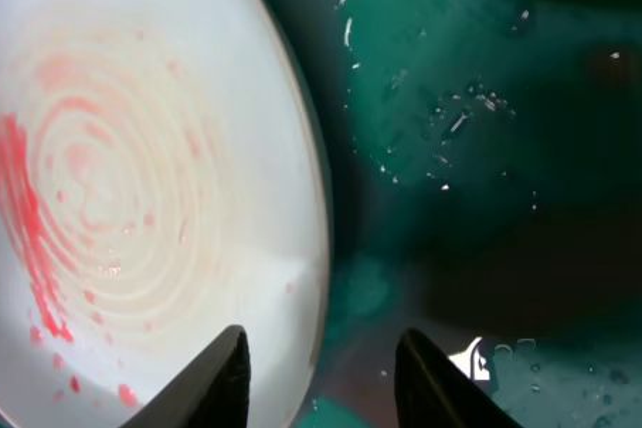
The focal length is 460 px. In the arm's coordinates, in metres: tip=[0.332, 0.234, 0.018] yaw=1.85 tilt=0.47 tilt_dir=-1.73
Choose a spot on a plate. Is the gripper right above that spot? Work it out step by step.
Plate: pixel (114, 173)
Where the gripper would land: (356, 305)
Error right in the picture ~ -0.079 m
Error up in the picture ~ 0.027 m
Picture right, in the arm's axes = (cos(yaw), sin(yaw)) = (cos(1.85), sin(1.85)) = (-0.276, 0.961)
Picture up, in the arm's axes = (-sin(yaw), cos(yaw)) = (-0.961, -0.276)
Move = error right * picture right + error up * picture up = -0.079 * (-0.276, 0.961) + 0.027 * (-0.961, -0.276) = (-0.004, -0.083) m
Target = tip + move = (0.332, 0.234) + (-0.004, -0.083) = (0.328, 0.151) m
Distance to move = sqrt((-0.004)**2 + (-0.083)**2) = 0.083 m
Lined up (within 0.02 m)? 0.083 >= 0.02, so no
